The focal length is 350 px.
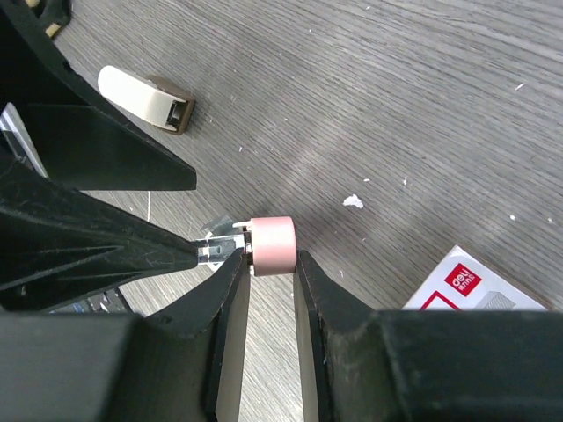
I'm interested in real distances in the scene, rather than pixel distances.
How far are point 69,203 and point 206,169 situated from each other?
12.3 cm

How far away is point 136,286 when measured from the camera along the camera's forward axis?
0.287 m

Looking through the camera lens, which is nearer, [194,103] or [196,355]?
[196,355]

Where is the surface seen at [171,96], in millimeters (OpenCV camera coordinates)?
(-68, -77, 223)

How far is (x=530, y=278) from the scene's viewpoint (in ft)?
0.433

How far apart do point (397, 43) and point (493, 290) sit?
11.6cm

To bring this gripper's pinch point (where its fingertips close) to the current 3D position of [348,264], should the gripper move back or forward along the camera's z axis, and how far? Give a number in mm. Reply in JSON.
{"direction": "forward", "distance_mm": 27}

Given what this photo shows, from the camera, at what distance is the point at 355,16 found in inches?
6.79

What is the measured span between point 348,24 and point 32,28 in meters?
0.142

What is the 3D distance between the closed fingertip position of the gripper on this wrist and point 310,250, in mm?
45

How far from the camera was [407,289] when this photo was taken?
0.159 metres

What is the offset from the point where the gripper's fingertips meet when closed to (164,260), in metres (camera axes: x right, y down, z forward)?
(-0.049, 0.003, 0.009)

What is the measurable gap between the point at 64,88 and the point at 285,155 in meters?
0.111

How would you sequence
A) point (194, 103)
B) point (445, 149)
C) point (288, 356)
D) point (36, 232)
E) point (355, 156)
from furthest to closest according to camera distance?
point (194, 103), point (288, 356), point (355, 156), point (445, 149), point (36, 232)

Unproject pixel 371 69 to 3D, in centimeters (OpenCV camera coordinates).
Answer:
(4.6, -7.1, 16.8)

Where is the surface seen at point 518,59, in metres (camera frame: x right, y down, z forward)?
(0.095, -0.061, 0.134)

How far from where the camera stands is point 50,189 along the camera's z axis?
0.116 meters

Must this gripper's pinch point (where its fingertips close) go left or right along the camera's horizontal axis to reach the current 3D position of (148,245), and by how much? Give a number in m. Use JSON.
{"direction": "left", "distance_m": 0.052}

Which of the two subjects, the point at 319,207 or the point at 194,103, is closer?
the point at 319,207

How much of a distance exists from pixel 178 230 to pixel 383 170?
0.156 metres

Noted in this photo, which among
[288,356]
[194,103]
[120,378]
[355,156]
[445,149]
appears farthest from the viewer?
[194,103]

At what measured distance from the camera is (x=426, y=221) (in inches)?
6.08

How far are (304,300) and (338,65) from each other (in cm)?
13.3

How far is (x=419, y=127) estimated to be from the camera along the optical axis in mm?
156

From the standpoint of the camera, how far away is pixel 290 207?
0.197 m

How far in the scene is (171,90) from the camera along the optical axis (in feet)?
0.764

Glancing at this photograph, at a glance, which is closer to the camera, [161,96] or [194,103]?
[161,96]
